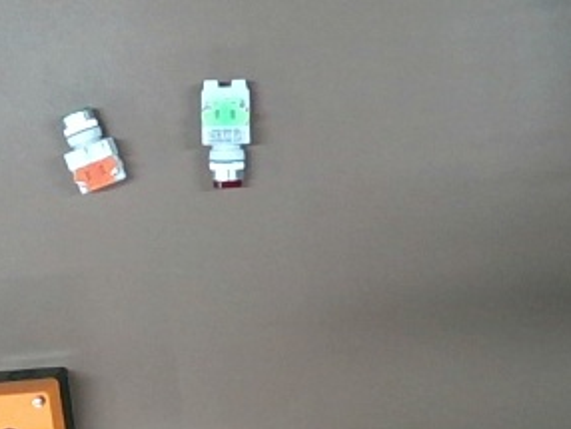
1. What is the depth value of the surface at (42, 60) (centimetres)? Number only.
60.7
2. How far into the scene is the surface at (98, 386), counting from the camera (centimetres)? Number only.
64.5
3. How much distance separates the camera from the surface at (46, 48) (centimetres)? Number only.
60.6
